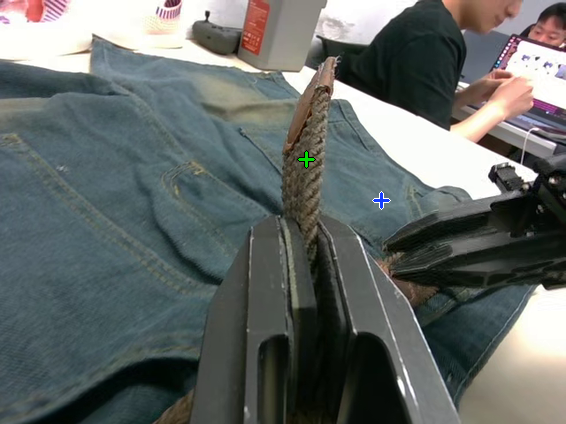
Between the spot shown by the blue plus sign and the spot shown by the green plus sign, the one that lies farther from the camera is the spot shown by the blue plus sign.
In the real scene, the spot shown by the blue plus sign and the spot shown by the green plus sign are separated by twenty-four centimetres, point to point.
